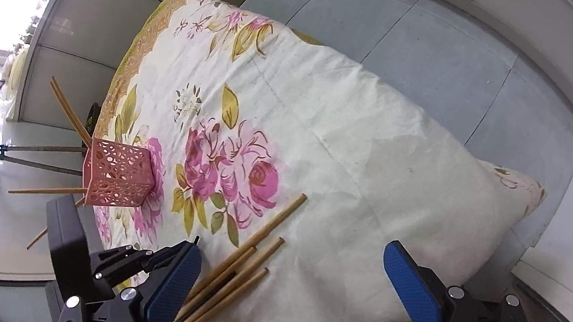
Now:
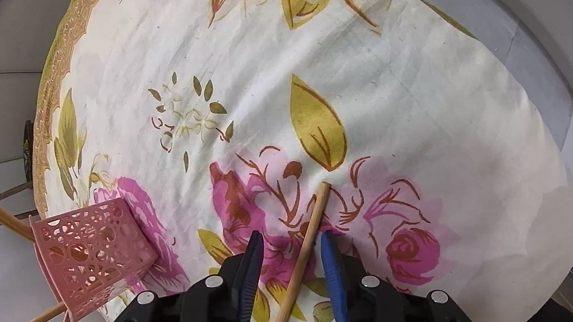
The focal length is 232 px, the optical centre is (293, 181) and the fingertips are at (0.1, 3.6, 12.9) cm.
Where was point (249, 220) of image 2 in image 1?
[196, 155]
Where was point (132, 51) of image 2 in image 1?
[174, 69]
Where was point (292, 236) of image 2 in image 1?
[210, 164]
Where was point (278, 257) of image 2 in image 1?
[202, 177]
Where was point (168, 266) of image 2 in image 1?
[157, 190]
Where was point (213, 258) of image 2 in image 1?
[177, 181]
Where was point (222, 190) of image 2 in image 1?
[190, 139]
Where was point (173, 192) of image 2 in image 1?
[172, 143]
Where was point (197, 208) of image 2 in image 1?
[179, 151]
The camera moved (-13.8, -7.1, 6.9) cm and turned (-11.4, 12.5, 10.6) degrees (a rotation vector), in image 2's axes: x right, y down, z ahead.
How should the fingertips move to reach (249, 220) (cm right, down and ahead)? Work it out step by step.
Same point in image 1: (196, 155)
Lens distortion: too large to triangulate
Depth by eye ≈ 13.5 cm
Right of the camera = (x − centre x) × depth / focal length = (249 − 293) × 13.5 / 232 = -2.6 cm
Down from the camera = (y − centre y) × depth / focal length = (220 − 181) × 13.5 / 232 = 2.3 cm
From the fingertips = (right, down, depth) − fingertips = (-2.6, 2.3, 13.5) − (0.1, 3.6, 12.9) = (-2.7, -1.3, 0.6) cm
Between the fingers? maybe
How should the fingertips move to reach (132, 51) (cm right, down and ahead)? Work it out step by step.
Same point in image 1: (174, 69)
Lens distortion: too large to triangulate
Depth by eye ≈ 14.2 cm
Right of the camera ≈ -14.0 cm
Down from the camera ≈ -11.4 cm
From the fingertips = (right, down, depth) − fingertips = (-14.0, -11.4, 14.2) − (0.1, 3.6, 12.9) = (-14.1, -15.0, 1.3) cm
Between the fingers? no
